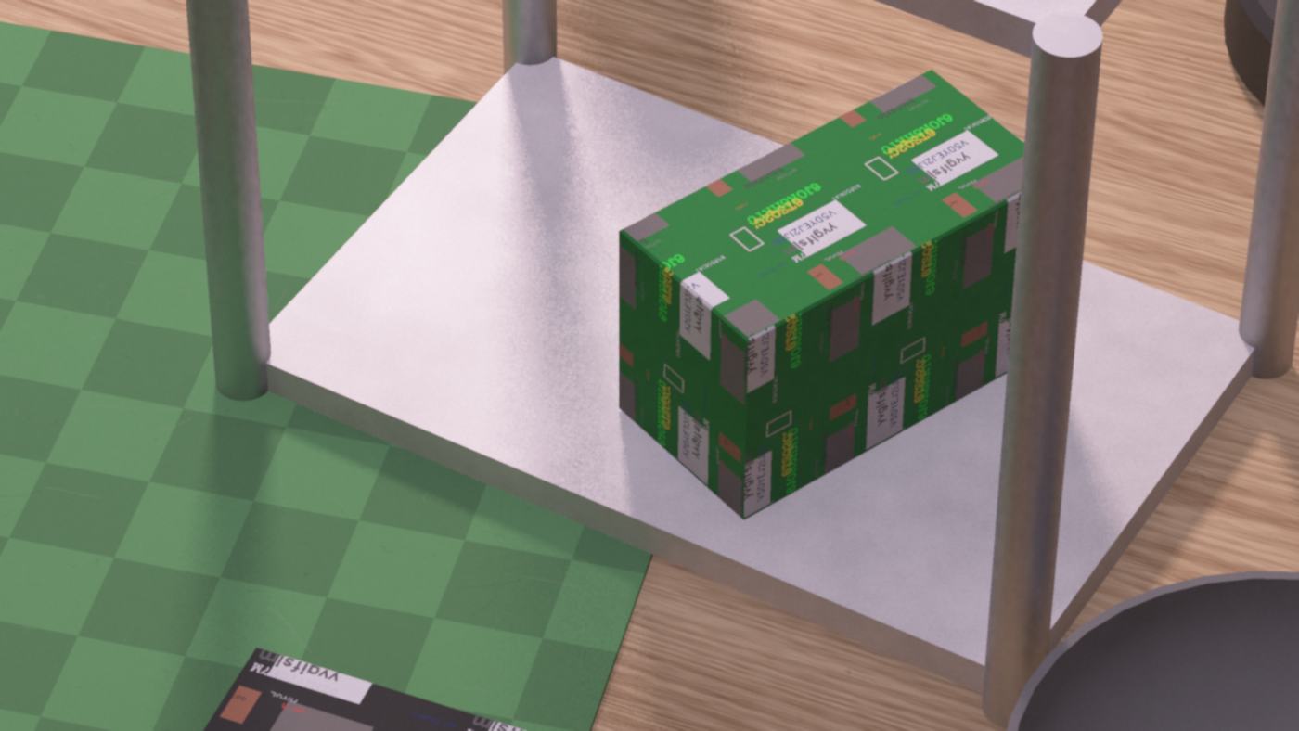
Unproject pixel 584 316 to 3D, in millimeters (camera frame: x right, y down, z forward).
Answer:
(-20, -15, 1540)

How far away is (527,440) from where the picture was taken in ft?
4.920

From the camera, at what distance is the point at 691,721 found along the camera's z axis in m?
1.436

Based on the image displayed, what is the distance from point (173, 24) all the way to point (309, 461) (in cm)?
22.0

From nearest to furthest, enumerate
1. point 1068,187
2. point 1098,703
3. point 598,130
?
point 1068,187 → point 1098,703 → point 598,130

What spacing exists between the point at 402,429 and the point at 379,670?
93 millimetres

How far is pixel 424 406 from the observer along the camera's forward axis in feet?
4.954

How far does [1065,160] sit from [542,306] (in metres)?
0.301

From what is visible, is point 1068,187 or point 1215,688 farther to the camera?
point 1215,688

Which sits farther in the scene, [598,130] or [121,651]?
[598,130]

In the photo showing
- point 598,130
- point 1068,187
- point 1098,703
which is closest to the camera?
point 1068,187

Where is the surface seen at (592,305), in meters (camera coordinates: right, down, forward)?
(-0.018, -0.019, 1.543)

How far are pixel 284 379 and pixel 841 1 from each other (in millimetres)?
267

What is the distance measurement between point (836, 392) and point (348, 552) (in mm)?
155

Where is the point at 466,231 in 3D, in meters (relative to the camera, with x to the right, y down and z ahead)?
(-0.058, -0.043, 1.568)

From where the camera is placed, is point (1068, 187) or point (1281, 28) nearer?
point (1068, 187)

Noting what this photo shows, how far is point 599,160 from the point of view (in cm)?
159.3

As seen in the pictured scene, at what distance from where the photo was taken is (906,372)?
1485 millimetres

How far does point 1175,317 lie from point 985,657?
0.169 m

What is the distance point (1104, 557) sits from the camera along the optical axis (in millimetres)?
1466

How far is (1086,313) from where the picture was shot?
1542 mm

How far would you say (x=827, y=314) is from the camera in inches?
56.72

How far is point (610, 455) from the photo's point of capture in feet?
4.905
